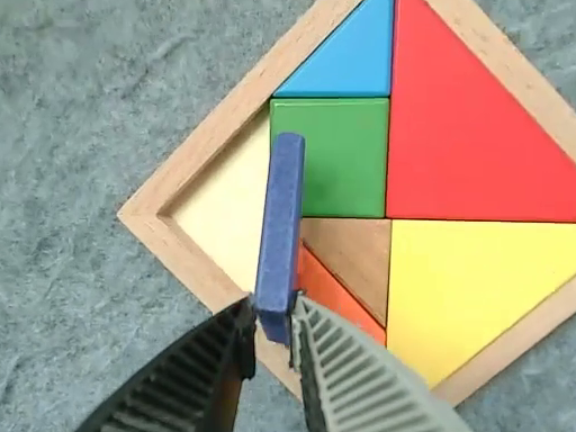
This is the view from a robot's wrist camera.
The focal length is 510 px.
Query: What distance is the square wooden tray seen at (159, 218) from the camera at? A rough figure will do. Say it as you would aloud.
Result: Sixteen centimetres.
Query: Quick check: how far is the square wooden tray seen at (159, 218) from the spot at (91, 343)? A rough figure will do. Say it as you would aloud.
Result: Six centimetres.
Query: Estimate the depth separation of the spot at (11, 191) relative to the spot at (122, 414). A rough figure will do. Say it as you would aloud.
Result: Nine centimetres.
Query: depth from camera for the spot at (104, 104)
A rough figure will do. Say it as you would aloud.
Result: Seventeen centimetres.
Query: Which one is more distant from the lens: the spot at (91, 343) or the spot at (446, 36)?
Result: The spot at (91, 343).
Query: Range to the spot at (42, 170)? A rough figure will do. Say it as you would aloud.
Result: Seventeen centimetres.
Query: Estimate the distance from the camera to the spot at (162, 100). A rough figure will do. Say it as you would aloud.
Result: Seventeen centimetres.
